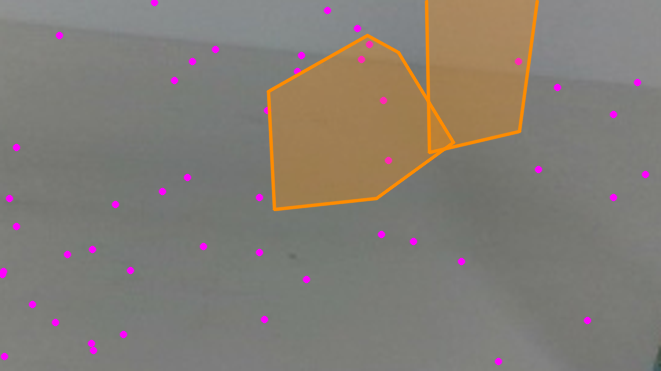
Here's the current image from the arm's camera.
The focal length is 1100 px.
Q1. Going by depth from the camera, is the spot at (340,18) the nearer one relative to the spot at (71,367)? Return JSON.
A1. {"value": false}

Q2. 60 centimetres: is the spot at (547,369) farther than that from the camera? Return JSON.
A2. {"value": false}

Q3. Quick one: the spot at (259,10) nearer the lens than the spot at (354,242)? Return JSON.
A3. {"value": false}

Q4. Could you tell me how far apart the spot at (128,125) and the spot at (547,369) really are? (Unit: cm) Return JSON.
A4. {"value_cm": 23.9}

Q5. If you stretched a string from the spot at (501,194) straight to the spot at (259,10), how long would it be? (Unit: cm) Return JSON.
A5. {"value_cm": 19.2}

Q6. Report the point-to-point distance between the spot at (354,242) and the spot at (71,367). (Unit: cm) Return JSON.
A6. {"value_cm": 13.8}

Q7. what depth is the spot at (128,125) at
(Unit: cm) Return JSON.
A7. {"value_cm": 52.9}

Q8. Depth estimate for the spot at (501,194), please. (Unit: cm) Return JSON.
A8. {"value_cm": 50.9}

